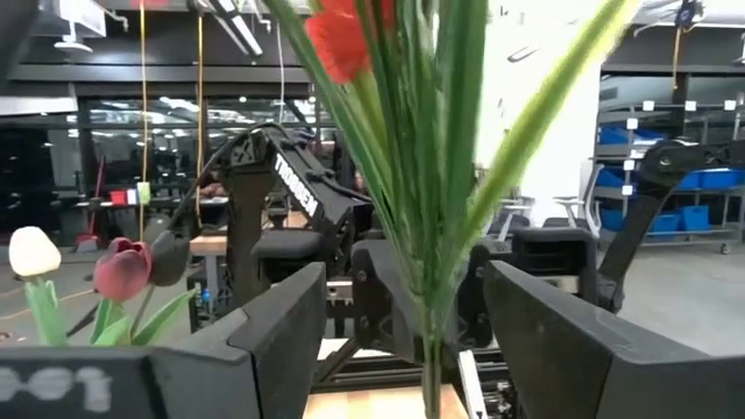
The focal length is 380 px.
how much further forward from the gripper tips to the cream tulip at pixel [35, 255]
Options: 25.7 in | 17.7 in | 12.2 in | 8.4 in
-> 8.4 in
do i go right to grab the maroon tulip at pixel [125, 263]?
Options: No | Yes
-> No
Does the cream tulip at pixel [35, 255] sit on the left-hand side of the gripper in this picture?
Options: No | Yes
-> Yes
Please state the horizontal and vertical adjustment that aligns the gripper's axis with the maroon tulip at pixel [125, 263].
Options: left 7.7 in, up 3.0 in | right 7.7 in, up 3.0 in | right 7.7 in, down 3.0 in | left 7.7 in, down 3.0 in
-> left 7.7 in, down 3.0 in
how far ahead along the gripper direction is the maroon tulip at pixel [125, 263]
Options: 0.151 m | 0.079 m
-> 0.151 m
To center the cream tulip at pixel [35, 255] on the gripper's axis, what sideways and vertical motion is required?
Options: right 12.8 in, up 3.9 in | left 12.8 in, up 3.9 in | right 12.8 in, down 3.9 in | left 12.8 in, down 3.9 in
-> left 12.8 in, down 3.9 in
